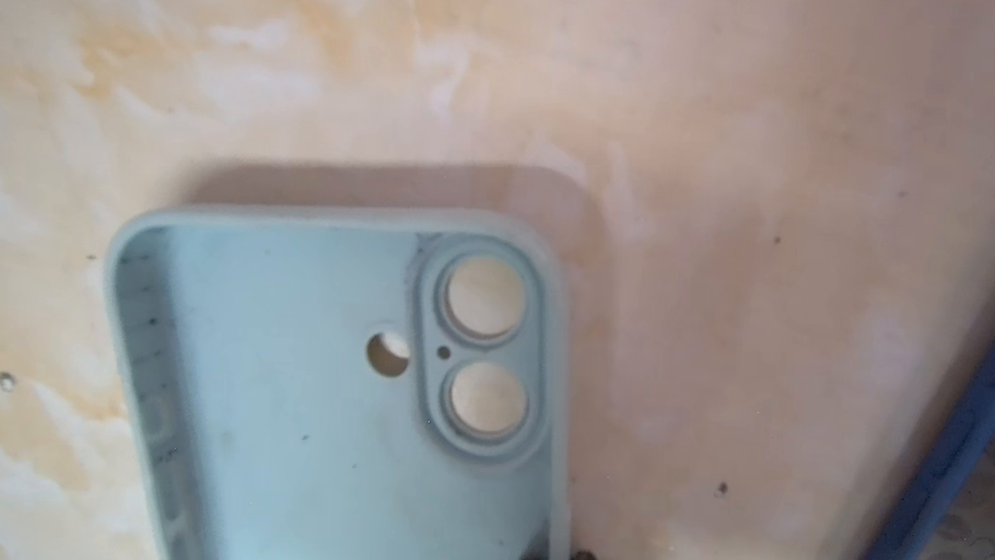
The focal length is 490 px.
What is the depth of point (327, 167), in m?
0.082
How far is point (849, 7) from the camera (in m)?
0.073
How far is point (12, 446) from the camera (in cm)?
9.8
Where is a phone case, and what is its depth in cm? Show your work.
Location: (348, 521)
Edges: (146, 484), (565, 479)
Size in the image = √((565 - 146)² + (484 - 479)²) = 419 px
Physical size ≈ 7.8 cm
Depth = focal length · physical size / size in the image = 490 · 7.8 / 419 = 9.1 cm
